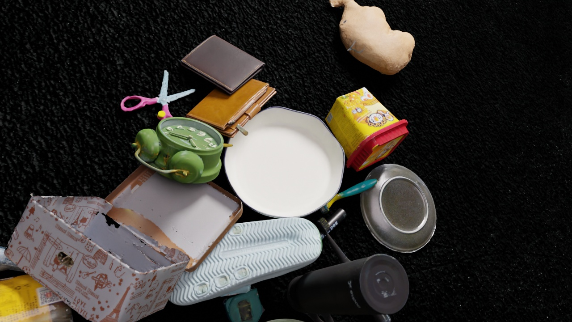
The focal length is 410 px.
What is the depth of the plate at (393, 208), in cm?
80.3
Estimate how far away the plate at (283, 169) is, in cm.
70.8
